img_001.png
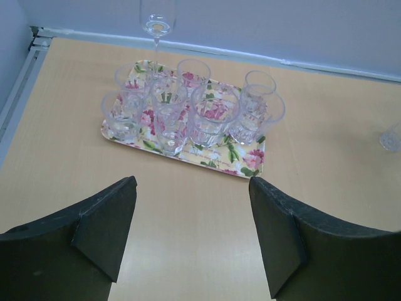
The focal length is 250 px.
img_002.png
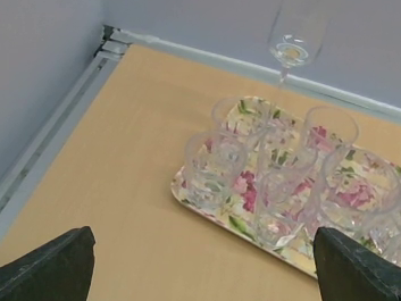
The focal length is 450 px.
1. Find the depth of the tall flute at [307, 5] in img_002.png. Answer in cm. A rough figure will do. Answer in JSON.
{"result_cm": 46}
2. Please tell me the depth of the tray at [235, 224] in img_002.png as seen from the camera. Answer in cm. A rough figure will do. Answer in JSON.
{"result_cm": 48}
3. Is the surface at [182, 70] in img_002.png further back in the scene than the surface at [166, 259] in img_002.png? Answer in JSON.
{"result": true}
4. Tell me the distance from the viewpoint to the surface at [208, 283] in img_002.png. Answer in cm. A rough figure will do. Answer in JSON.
{"result_cm": 43}
